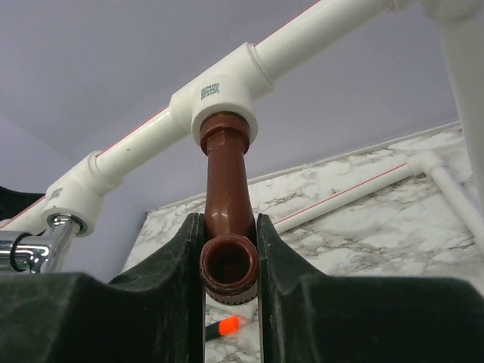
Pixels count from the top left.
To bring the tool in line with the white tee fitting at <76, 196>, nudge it left.
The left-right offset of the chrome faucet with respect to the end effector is 5.0 inches to the left.
